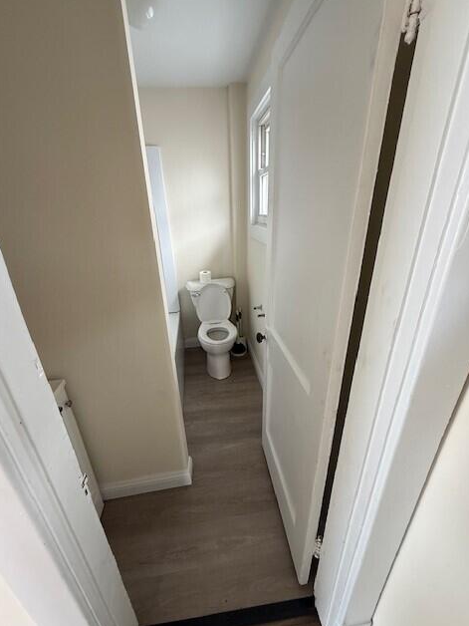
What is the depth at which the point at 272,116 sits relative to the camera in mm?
1038

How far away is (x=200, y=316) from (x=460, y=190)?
2.30m

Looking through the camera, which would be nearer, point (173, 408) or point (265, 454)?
point (173, 408)

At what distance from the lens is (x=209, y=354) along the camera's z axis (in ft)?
7.66

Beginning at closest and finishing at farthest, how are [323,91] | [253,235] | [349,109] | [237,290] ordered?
[349,109], [323,91], [253,235], [237,290]

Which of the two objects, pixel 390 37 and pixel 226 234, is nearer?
pixel 390 37

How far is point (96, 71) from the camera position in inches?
31.1

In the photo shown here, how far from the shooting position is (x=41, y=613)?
1.78 feet

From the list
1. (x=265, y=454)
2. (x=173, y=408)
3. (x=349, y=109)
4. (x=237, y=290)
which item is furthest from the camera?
(x=237, y=290)

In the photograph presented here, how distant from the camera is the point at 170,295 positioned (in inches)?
102

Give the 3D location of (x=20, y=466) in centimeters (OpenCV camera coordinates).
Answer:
(-36, 26, 45)

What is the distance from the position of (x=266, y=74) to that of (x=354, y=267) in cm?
154

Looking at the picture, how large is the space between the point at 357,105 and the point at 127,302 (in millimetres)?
941

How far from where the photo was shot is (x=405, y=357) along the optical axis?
0.49 meters

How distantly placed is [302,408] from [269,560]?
782 millimetres

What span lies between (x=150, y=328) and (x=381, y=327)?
2.88 feet

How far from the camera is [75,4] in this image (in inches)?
28.7

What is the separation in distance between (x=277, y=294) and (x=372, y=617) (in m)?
1.16

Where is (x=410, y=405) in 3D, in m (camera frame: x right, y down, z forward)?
(0.34, 0.18, 0.51)

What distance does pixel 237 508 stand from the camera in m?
1.35

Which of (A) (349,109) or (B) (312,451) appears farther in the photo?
(B) (312,451)

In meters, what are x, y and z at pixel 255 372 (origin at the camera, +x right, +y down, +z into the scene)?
(0.19, 0.55, 2.45)

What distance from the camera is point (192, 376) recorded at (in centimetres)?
243
